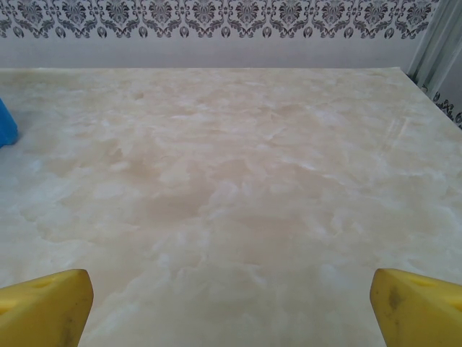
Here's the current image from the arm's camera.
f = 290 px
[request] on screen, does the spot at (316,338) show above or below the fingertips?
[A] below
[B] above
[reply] [A] below
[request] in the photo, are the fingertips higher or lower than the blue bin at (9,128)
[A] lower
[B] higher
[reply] [A] lower
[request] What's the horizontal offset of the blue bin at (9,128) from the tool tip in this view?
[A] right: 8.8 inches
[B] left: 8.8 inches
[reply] [B] left: 8.8 inches
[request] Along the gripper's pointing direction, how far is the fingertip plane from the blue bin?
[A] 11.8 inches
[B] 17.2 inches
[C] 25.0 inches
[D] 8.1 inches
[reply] [D] 8.1 inches
